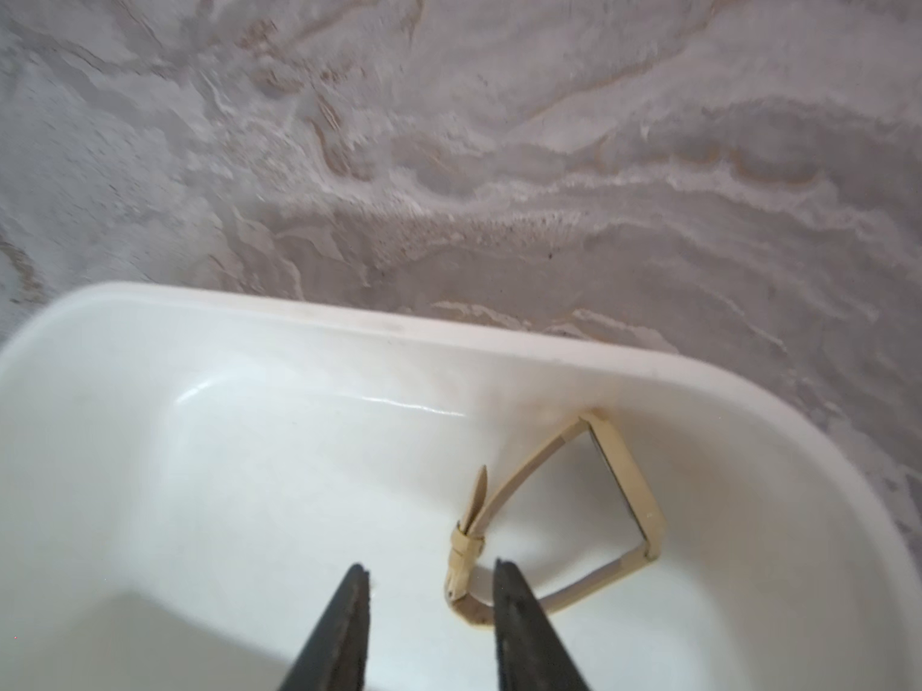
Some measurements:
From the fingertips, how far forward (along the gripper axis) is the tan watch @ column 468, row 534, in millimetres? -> Approximately 33 millimetres
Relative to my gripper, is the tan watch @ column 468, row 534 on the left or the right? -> Right
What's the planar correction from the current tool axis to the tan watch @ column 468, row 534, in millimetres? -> Right: 10 millimetres; down: 21 millimetres
